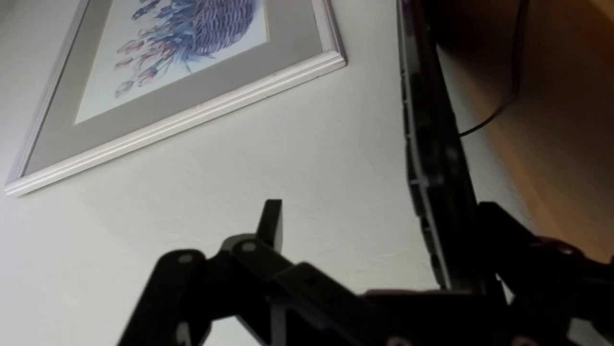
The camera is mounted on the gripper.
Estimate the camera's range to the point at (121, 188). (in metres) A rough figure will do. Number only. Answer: 0.56
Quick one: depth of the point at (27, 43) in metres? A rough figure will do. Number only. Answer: 1.03
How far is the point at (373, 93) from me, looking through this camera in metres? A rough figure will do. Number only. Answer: 0.46
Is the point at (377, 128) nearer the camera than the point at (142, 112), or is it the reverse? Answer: point at (377, 128)
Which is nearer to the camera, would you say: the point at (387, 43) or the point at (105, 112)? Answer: point at (387, 43)
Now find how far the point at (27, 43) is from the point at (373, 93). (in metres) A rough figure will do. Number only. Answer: 1.11
